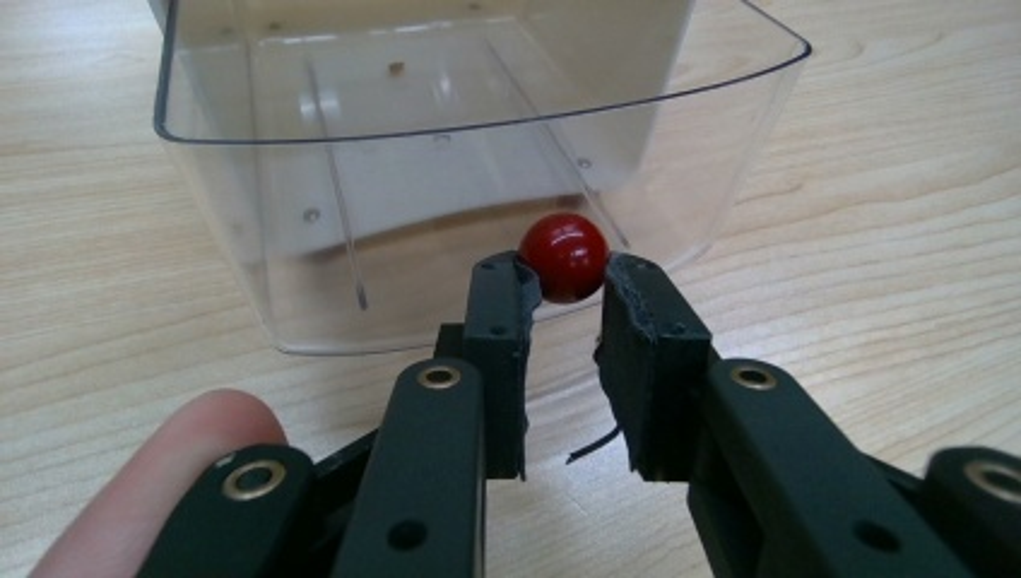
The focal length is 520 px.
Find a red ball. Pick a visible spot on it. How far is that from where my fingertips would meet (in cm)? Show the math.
Where the fingertips would meet: pixel (557, 298), depth: about 11.2 cm
Red ball: pixel (564, 256), depth: about 10.7 cm
Ahead = object depth - fingertip depth = 10.7 - 11.2 = -0.5 cm
Right of the fingertips: about 0.1 cm
Down from the fingertips: about -0.9 cm
Total distance = sqrt(ahead^2 + right^2 + down^2) = sqrt((-0.5)^2 + 0.1^2 + (-0.9)^2) = 1.0 cm
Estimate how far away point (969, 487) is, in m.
0.06
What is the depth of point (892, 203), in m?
0.22
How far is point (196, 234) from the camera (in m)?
0.18
